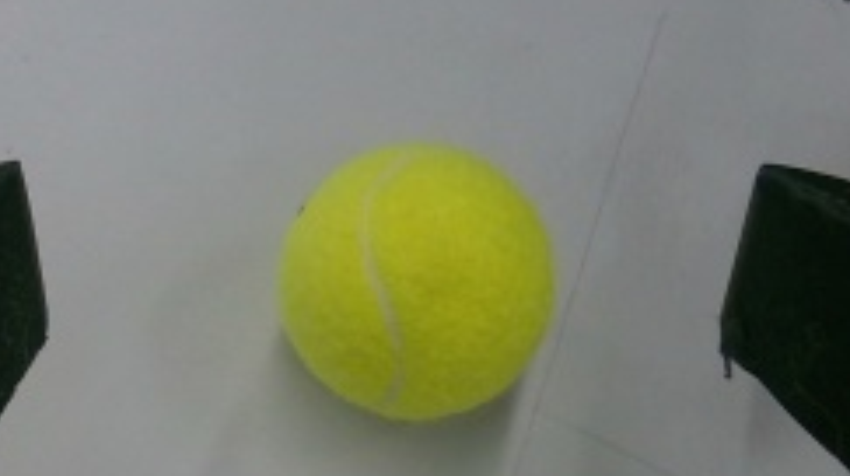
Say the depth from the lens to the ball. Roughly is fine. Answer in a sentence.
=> From the lens, the ball is about 0.16 metres away.
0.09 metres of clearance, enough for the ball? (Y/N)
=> Y
